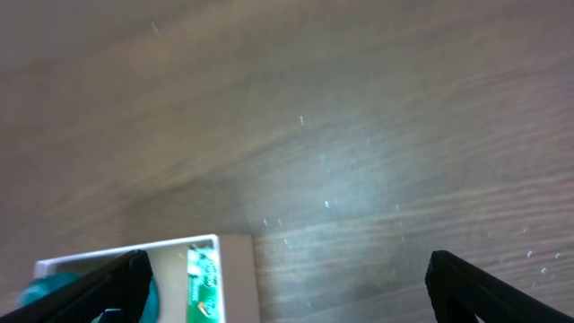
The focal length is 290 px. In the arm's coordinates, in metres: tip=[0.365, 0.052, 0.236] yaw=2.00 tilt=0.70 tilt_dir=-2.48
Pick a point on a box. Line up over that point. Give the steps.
Box: pixel (238, 304)
Spot straight below the gripper: (327, 244)
Error right in the picture ≈ -0.078 m
Error up in the picture ≈ -0.052 m
Picture right, in the arm's axes = (cos(yaw), sin(yaw)) = (cos(2.00), sin(2.00)) = (-0.416, 0.909)
Picture up, in the arm's axes = (-sin(yaw), cos(yaw)) = (-0.909, -0.416)
Move = error right × picture right + error up × picture up = -0.078 × (-0.416, 0.909) + (-0.052) × (-0.909, -0.416) = (0.080, -0.049) m
Target = tip + move = (0.365, 0.052) + (0.080, -0.049) = (0.445, 0.003) m
Length of the move = √(0.080² + (-0.049)²) = 0.094 m
Already lined up (within 0.02 m)? 0.094 ≥ 0.02, so no
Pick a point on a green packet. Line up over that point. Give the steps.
Green packet: pixel (202, 258)
Spot straight below the gripper: (327, 244)
Error right in the picture ≈ -0.136 m
Error up in the picture ≈ -0.016 m
Picture right, in the arm's axes = (cos(yaw), sin(yaw)) = (cos(2.00), sin(2.00)) = (-0.416, 0.909)
Picture up, in the arm's axes = (-sin(yaw), cos(yaw)) = (-0.909, -0.416)
Move = error right × picture right + error up × picture up = -0.136 × (-0.416, 0.909) + (-0.016) × (-0.909, -0.416) = (0.071, -0.117) m
Target = tip + move = (0.365, 0.052) + (0.071, -0.117) = (0.436, -0.065) m
Length of the move = √(0.071² + (-0.117)²) = 0.137 m
Already lined up (within 0.02 m)? 0.137 ≥ 0.02, so no
